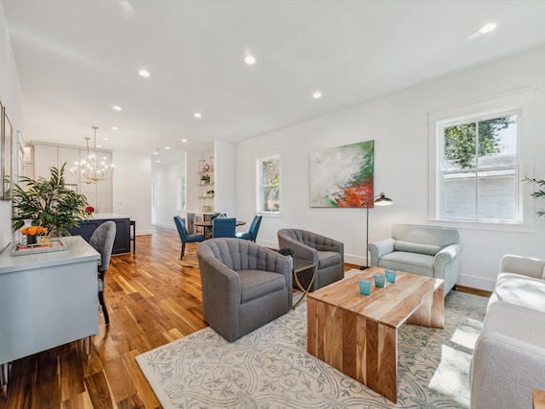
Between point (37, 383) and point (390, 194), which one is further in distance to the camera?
point (390, 194)

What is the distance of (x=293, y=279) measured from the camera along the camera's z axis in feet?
10.4

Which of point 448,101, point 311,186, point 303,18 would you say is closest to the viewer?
point 303,18

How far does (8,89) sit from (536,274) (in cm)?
546

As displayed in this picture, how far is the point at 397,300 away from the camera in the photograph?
185cm

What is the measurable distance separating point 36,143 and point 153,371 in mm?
8138

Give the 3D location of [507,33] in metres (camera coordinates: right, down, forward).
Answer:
(2.49, -1.82, 2.56)

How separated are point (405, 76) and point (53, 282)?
4542 millimetres

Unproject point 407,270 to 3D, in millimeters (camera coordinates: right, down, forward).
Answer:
(1677, 824, 2976)

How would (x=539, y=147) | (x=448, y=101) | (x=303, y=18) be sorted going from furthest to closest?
1. (x=448, y=101)
2. (x=539, y=147)
3. (x=303, y=18)

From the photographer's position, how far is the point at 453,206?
3.49m

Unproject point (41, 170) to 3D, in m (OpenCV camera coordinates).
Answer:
(-6.69, -0.97, 6.64)

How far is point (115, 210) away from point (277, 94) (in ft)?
22.3

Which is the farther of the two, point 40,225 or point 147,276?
point 147,276

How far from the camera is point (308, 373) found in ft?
5.51

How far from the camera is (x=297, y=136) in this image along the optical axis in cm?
539

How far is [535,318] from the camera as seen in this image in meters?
1.45

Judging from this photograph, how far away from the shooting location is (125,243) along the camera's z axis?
532 cm

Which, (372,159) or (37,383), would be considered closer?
(37,383)

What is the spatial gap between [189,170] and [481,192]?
7.43m

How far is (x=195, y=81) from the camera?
134 inches

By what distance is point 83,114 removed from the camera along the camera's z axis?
15.0 ft

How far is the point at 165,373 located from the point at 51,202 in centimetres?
204
